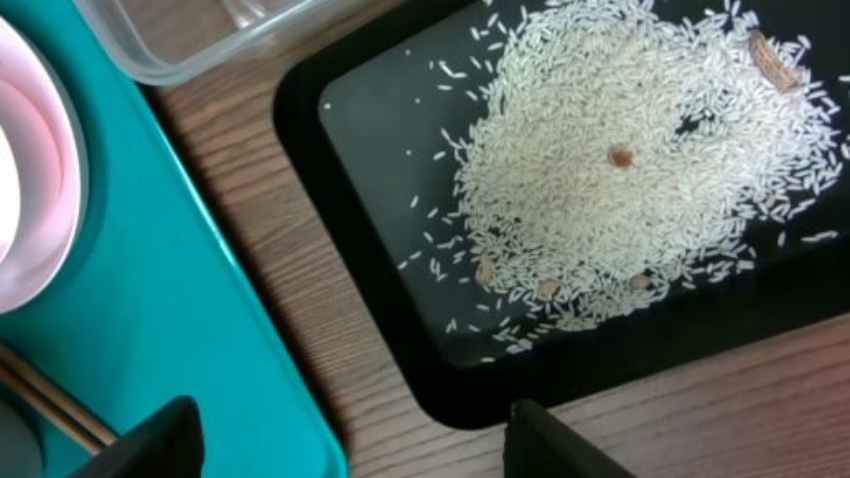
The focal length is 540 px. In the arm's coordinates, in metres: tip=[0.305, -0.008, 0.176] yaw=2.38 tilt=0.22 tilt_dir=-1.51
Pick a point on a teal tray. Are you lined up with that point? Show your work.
Teal tray: at (145, 330)
Where the gripper would land: (412, 200)
Offset right in the image ≈ -0.156 m
Offset up in the image ≈ -0.087 m
Image right, in the arm's axes = (cos(yaw), sin(yaw)) = (cos(2.38), sin(2.38)) = (-0.724, 0.690)
Image up, in the arm's axes = (-sin(yaw), cos(yaw)) = (-0.690, -0.724)
Move = offset right × image right + offset up × image up = -0.156 × (-0.724, 0.690) + (-0.087) × (-0.690, -0.724) = (0.173, -0.045) m
Goal = tip + move = (0.305, -0.008) + (0.173, -0.045) = (0.478, -0.053) m
Length of the move = √(0.173² + (-0.045)²) = 0.179 m
Lined up (within 0.02 m)? 0.179 ≥ 0.02, so no
